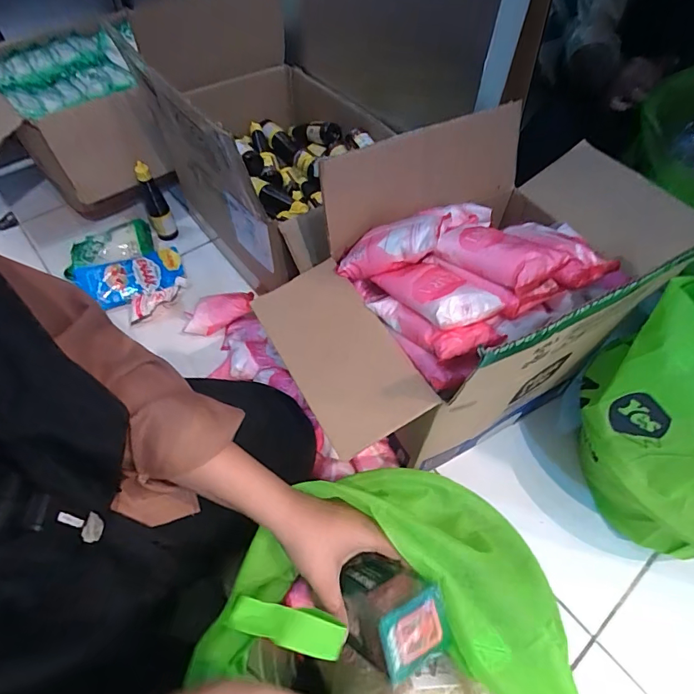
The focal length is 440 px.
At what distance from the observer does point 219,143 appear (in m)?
0.526

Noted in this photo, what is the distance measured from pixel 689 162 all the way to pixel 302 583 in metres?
0.890

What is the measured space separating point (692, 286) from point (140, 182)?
2.882 feet

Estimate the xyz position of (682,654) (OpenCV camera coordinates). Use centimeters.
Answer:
(41.6, 38.2, 55.1)

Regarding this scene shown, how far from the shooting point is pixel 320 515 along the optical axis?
1.305ft

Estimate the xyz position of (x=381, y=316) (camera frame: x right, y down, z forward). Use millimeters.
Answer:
(38, -35, 499)

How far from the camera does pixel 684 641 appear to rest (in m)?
0.557

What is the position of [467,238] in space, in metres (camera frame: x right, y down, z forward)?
(0.131, -0.117, 0.482)

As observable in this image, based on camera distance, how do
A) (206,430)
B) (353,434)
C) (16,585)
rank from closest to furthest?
(16,585) → (206,430) → (353,434)

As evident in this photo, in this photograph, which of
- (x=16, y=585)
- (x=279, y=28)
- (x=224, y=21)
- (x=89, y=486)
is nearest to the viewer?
(x=16, y=585)

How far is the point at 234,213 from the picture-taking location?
0.684 meters

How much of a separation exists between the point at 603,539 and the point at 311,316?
0.510 meters

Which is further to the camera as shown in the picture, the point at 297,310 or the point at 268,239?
the point at 268,239

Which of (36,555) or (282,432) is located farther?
(282,432)

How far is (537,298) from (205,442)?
1.193ft

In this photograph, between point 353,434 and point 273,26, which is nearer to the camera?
point 353,434

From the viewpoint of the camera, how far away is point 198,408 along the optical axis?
388 millimetres

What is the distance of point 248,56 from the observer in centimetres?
110.1

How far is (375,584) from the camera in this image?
392 millimetres

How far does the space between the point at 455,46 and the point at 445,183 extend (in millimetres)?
471

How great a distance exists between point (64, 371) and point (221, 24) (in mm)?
1149

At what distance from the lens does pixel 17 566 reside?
0.853 ft

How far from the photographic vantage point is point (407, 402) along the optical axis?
44.3cm
